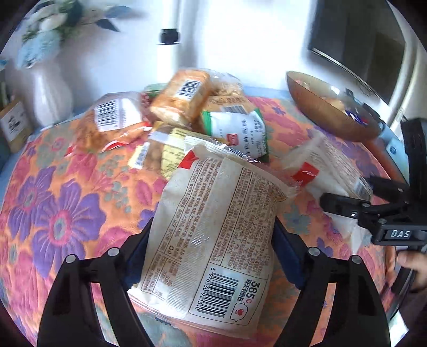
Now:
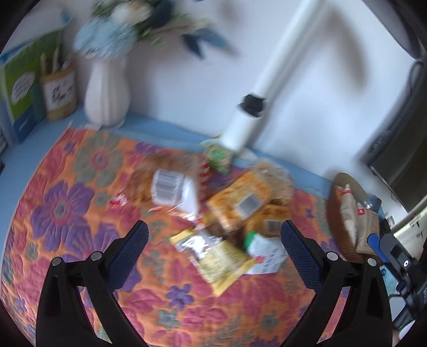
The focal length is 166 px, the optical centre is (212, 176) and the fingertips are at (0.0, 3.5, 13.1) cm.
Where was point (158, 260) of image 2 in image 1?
[121, 189]
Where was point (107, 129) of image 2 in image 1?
[59, 123]
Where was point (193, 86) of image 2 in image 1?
[119, 56]
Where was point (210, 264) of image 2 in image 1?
[173, 161]
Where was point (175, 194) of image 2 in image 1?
[117, 116]
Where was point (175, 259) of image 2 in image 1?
[138, 181]
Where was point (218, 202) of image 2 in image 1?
[159, 103]
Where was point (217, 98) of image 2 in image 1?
[142, 54]
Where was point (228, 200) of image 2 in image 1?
[166, 95]
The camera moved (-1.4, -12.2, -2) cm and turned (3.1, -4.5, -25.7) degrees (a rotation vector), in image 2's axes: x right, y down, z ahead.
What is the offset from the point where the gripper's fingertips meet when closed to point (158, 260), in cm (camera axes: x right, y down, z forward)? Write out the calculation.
In image 1: (121, 189)
Lens distortion: too large to triangulate
Depth ≈ 17.8 cm
Right of the camera ≈ -6.6 cm
Down from the camera ≈ 10.3 cm
Offset = (right, down, depth) - fingertips = (-6.6, 10.3, 17.8) - (0.0, 3.5, 13.1) = (-6.6, 6.8, 4.7) cm
Between the fingers? no
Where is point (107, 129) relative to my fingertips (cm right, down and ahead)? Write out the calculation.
In image 1: (59, 123)
Lens distortion: too large to triangulate
Depth ≈ 25.8 cm
Right of the camera ≈ -19.7 cm
Down from the camera ≈ -8.9 cm
Offset = (right, down, depth) - fingertips = (-19.7, -8.9, 25.8) - (0.0, 3.5, 13.1) = (-19.7, -12.4, 12.7) cm
Between the fingers? no
